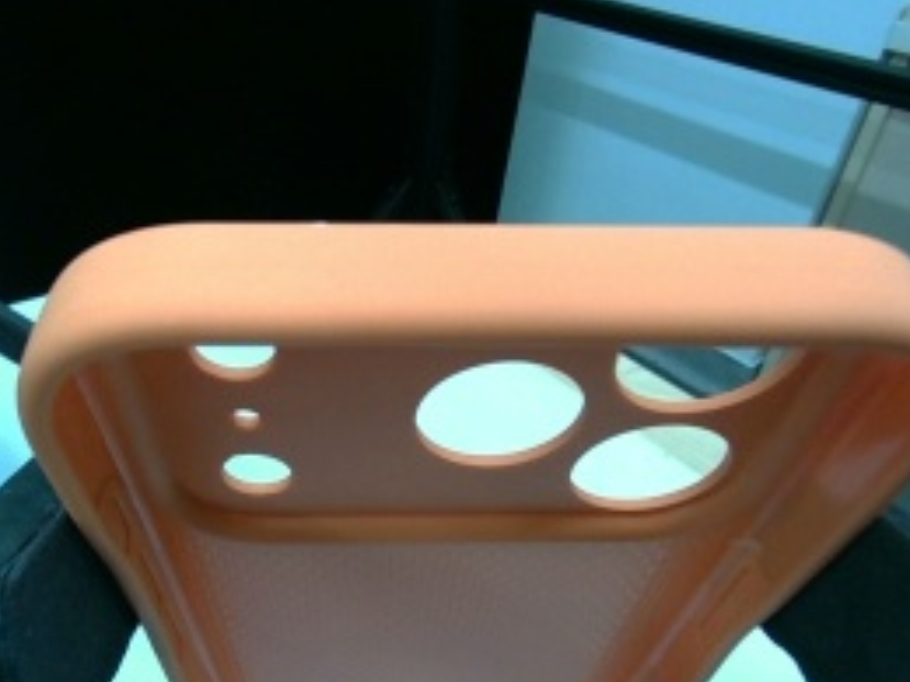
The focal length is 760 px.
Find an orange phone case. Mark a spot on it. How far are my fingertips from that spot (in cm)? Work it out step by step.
Where the fingertips would meet: pixel (433, 456), depth ~ 11.2 cm
Orange phone case: pixel (488, 519), depth ~ 8.1 cm
Forward = object depth - fingertip depth = 8.1 - 11.2 = -3.1 cm
Right of the fingertips ~ 0.3 cm
Down from the fingertips ~ 0.5 cm
Distance = sqrt(forward**2 + right**2 + down**2) = sqrt((-3.1)**2 + 0.3**2 + 0.5**2) = 3.2 cm
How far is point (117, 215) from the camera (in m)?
1.22
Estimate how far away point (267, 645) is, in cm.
10.1
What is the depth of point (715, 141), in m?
1.42
